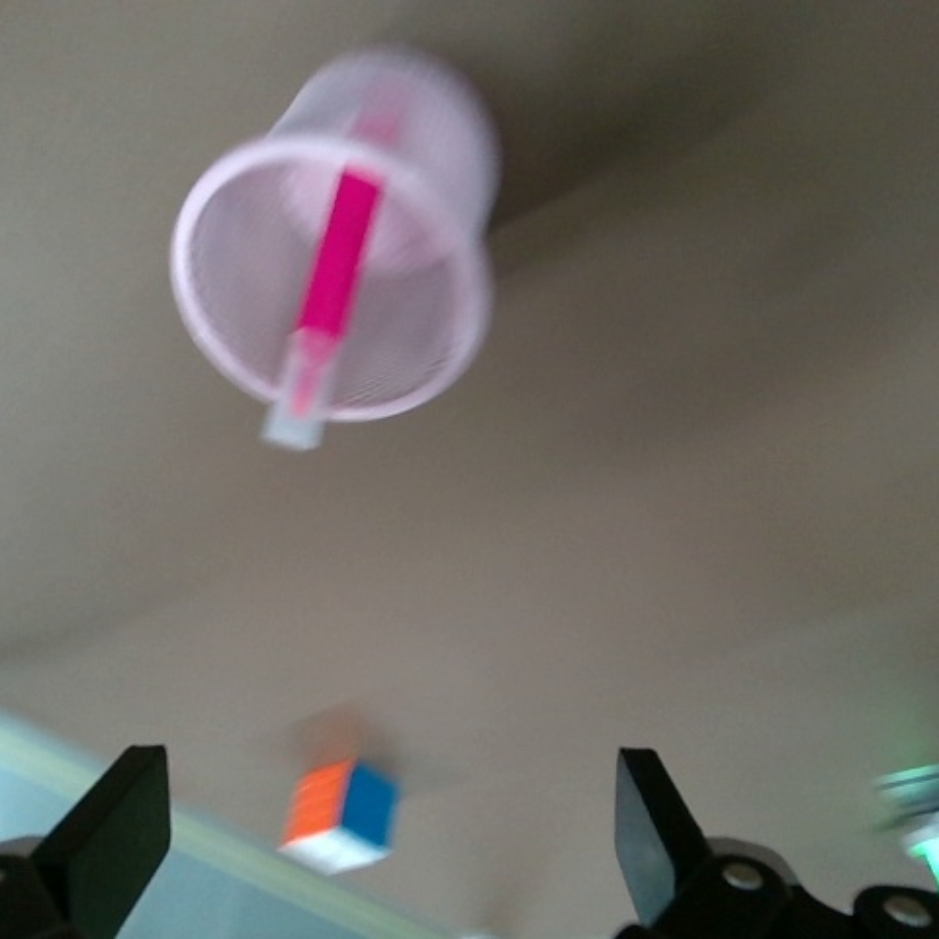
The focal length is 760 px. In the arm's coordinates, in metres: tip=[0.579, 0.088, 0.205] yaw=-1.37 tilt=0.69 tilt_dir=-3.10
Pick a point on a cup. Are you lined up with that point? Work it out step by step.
Cup: at (417, 178)
Going straight down, the gripper lands at: (476, 278)
Error right in the image ≈ -0.009 m
Error up in the image ≈ 0.077 m
Image right, in the arm's axes = (cos(yaw), sin(yaw)) = (cos(-1.37), sin(-1.37)) = (0.199, -0.980)
Image up, in the arm's axes = (-sin(yaw), cos(yaw)) = (0.980, 0.199)
Move = error right × image right + error up × image up = -0.009 × (0.199, -0.980) + 0.077 × (0.980, 0.199) = (0.074, 0.024) m
New position = tip + move = (0.579, 0.088) + (0.074, 0.024) = (0.653, 0.112) m
Length of the move = √(0.074² + 0.024²) = 0.078 m
Lined up (within 0.02 m)? 0.078 ≥ 0.02, so no
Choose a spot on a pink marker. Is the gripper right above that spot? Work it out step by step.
Pink marker: at (335, 276)
Going straight down, the gripper lands at: (476, 278)
Error right in the image ≈ -0.041 m
Error up in the image ≈ 0.035 m
Image right, in the arm's axes = (cos(yaw), sin(yaw)) = (cos(-1.37), sin(-1.37)) = (0.199, -0.980)
Image up, in the arm's axes = (-sin(yaw), cos(yaw)) = (0.980, 0.199)
Move = error right × image right + error up × image up = -0.041 × (0.199, -0.980) + 0.035 × (0.980, 0.199) = (0.026, 0.047) m
New position = tip + move = (0.579, 0.088) + (0.026, 0.047) = (0.605, 0.135) m
Length of the move = √(0.026² + 0.047²) = 0.054 m
Lined up (within 0.02 m)? 0.054 ≥ 0.02, so no
